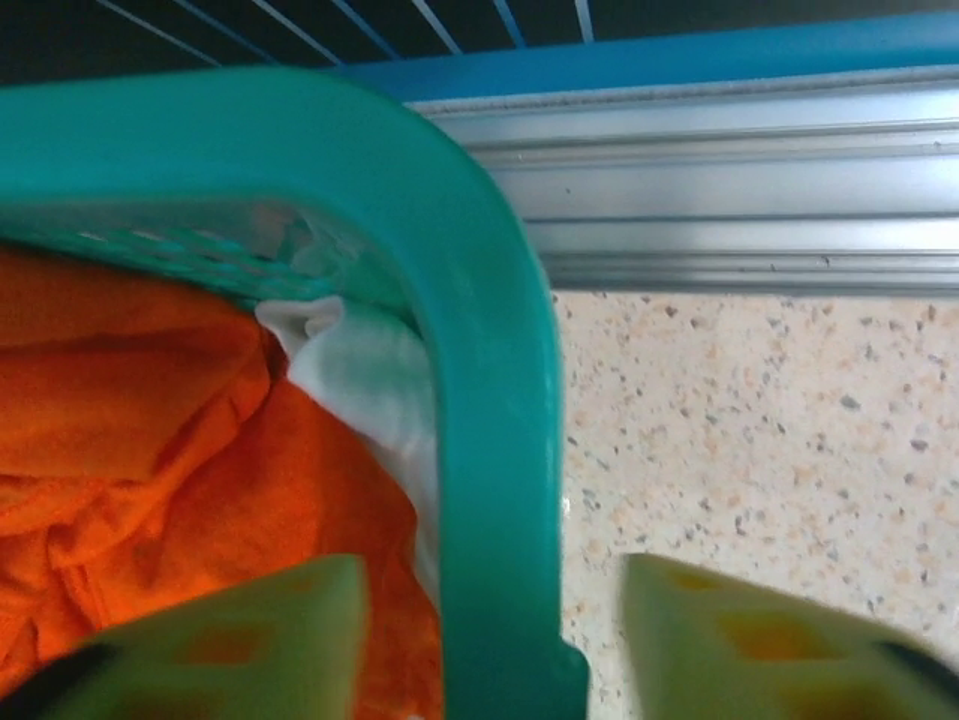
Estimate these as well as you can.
Q1. To bring the white cloth at (x=357, y=360) to the fabric at (x=171, y=473), should the robot move it toward the left or the right side of the image?
A1. Left.

Q2. Is the end effector offset to the left relative to the basket at (x=218, y=179)? Yes or no?
A2. No.

Q3. The basket at (x=218, y=179) is the goal; which way does the fabric at (x=171, y=473) move relative to the camera: farther or closer?
A3. Closer.

Q4. quick one: in the image, would the basket at (x=218, y=179) go down or up to get to the white cloth at (x=357, y=360)?
A4. Down.

